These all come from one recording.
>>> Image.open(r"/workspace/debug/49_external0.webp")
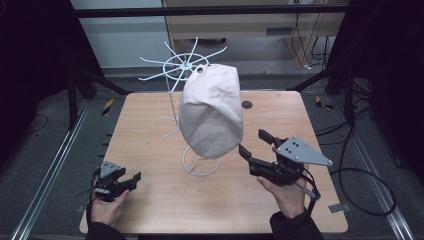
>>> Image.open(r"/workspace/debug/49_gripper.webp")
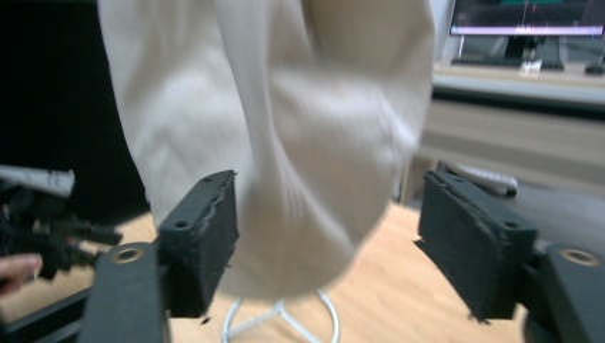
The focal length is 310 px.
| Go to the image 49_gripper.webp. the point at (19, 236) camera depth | 12.6 inches |
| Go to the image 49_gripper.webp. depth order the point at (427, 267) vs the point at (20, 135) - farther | the point at (20, 135) |
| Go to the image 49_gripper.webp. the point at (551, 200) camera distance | 65.7 inches |
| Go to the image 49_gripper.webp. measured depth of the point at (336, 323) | 14.5 inches |
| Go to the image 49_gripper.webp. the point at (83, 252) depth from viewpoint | 14.1 inches |
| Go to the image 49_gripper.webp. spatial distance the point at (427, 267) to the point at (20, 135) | 49.1 inches |
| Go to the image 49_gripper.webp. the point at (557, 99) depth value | 42.5 inches |
